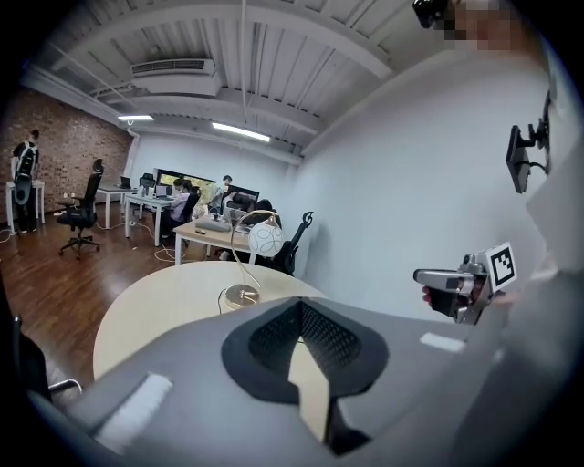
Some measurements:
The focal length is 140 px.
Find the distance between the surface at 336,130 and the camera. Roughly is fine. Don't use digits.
six feet

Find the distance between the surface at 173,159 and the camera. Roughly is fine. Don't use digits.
nine feet

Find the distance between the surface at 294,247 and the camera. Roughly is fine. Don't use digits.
five feet

